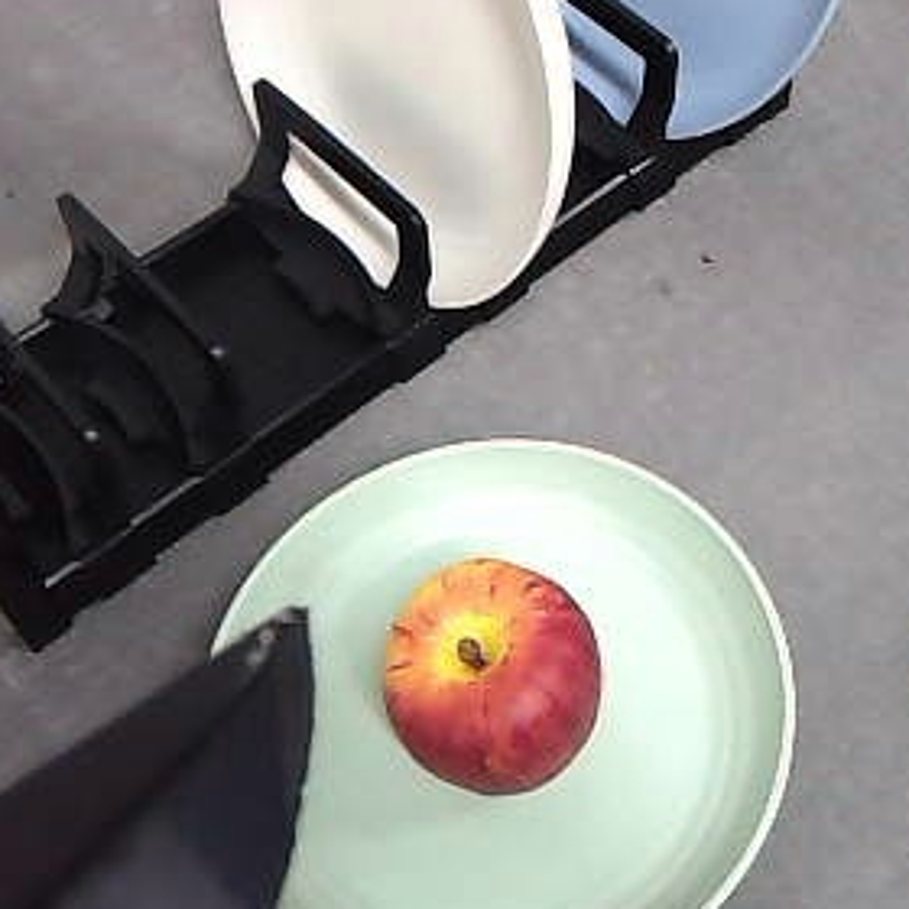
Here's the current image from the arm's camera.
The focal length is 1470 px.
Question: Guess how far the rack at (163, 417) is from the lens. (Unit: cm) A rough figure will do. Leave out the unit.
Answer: 57

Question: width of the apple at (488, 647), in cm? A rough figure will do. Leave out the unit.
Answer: 7

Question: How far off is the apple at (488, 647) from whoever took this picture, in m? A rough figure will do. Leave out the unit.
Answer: 0.47

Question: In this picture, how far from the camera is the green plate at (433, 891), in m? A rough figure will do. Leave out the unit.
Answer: 0.48

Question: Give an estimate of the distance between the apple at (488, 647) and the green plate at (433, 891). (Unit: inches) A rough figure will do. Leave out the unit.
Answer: 3

